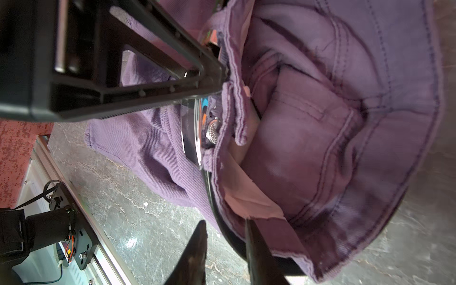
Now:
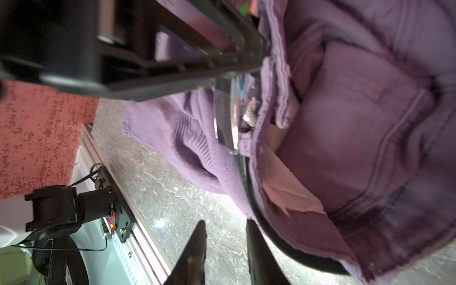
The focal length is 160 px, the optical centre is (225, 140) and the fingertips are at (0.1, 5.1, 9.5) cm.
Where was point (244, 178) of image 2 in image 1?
[209, 191]
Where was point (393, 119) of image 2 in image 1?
[332, 135]
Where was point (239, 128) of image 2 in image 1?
[203, 145]
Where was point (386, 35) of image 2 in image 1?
[326, 65]
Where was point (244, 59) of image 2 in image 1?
[204, 83]
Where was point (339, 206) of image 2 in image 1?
[296, 212]
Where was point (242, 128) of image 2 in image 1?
[206, 145]
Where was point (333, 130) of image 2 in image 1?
[286, 144]
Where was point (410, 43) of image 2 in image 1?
[344, 72]
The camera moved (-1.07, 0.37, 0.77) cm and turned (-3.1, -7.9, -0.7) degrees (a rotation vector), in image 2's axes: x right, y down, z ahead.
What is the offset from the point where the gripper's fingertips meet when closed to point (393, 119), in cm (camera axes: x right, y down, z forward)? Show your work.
Same point in image 1: (332, 135)
Lens distortion: small
Corrected for the turn = (332, 135) rotated by (3.1, 7.9, 0.7) degrees = (368, 127)
Disparity in x = 368 - 393 = -25 px
Pixels from centre = 368 - 225 = 143 px
Depth = (focal length · move right - pixels from centre · move ahead) / disparity = (160 · (-1.07) - 143 · 0.77) / (-25) = (-171.2 - 110.11) / (-25) = -281.31 / (-25) = 11.3 cm
Right of the camera = (x - centre x) · depth / focal length = (393 - 225) · 11.3 / 160 = 11.9 cm
Down from the camera = (y - centre y) · depth / focal length = (119 - 140) · 11.3 / 160 = -1.5 cm
From the fingertips = (right, down, depth) - fingertips = (11.9, -1.5, 11.3) - (0.1, 5.1, 9.5) = (11.8, -6.6, 1.8) cm
Would the fingertips close on that exact spot? no
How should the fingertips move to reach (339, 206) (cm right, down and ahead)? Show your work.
Same point in image 1: (296, 212)
Lens distortion: small
Corrected for the turn = (296, 212) rotated by (3.1, 7.9, 0.7) degrees = (321, 208)
Disparity in x = 321 - 339 = -18 px
Pixels from centre = 321 - 225 = 96 px
Depth = (focal length · move right - pixels from centre · move ahead) / disparity = (160 · (-1.07) - 96 · 0.77) / (-18) = (-171.2 - 73.92) / (-18) = -245.12 / (-18) = 13.6 cm
Right of the camera ≈ 9.8 cm
Down from the camera ≈ 5.2 cm
From the fingertips = (right, down, depth) - fingertips = (9.8, 5.2, 13.6) - (0.1, 5.1, 9.5) = (9.7, 0.1, 4.1) cm
Would the fingertips close on that exact spot? no
